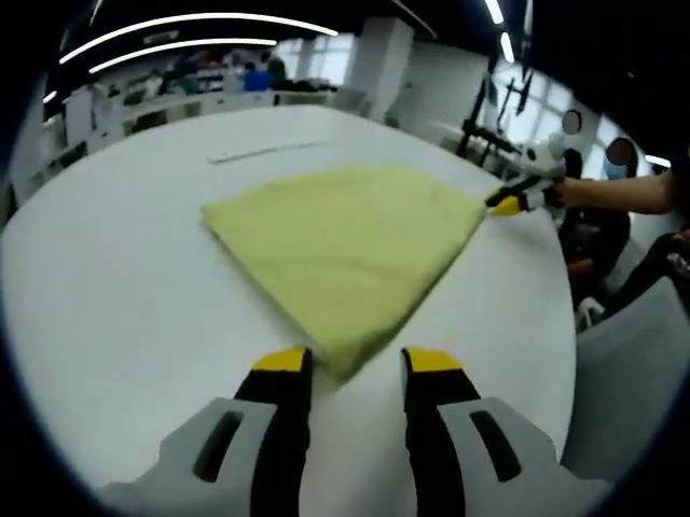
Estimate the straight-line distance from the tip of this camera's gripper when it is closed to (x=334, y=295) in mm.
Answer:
40

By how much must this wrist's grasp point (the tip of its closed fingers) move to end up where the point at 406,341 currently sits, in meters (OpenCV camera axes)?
(0.038, 0.010, 0.021)

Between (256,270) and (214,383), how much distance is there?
8.6 centimetres

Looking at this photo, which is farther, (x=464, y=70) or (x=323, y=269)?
(x=464, y=70)

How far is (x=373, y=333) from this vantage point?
14.1 cm

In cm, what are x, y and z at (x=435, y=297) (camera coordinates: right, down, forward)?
(6.7, 3.7, 18.1)

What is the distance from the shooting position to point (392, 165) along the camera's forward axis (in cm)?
41.6

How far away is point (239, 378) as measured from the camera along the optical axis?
0.10 meters

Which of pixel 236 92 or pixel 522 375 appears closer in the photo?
pixel 522 375

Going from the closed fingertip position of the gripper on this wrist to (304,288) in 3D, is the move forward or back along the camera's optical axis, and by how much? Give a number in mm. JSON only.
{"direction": "forward", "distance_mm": 30}

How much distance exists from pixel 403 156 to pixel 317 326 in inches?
18.61

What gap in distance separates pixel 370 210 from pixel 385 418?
207 millimetres

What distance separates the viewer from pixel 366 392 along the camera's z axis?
0.11 metres

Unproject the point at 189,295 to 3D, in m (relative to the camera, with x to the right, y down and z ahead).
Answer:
(-0.119, 0.030, 0.132)

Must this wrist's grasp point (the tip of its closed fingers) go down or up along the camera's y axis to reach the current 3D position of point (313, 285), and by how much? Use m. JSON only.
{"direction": "up", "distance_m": 0.028}

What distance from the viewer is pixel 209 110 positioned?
4.807 ft

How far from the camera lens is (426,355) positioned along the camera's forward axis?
0.10 m

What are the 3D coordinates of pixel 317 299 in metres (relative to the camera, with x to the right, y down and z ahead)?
(-0.025, 0.031, 0.150)

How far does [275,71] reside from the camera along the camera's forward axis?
3.16 m

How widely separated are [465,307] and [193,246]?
245 mm

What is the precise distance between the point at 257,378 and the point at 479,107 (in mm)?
1098

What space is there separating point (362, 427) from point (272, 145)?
450 mm

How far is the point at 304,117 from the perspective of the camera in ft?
2.21

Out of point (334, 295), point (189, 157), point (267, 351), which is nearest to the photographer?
point (267, 351)

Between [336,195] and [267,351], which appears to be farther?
[336,195]

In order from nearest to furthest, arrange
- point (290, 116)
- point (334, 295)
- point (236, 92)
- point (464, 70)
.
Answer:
point (334, 295), point (290, 116), point (236, 92), point (464, 70)

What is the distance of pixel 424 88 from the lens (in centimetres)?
347.7
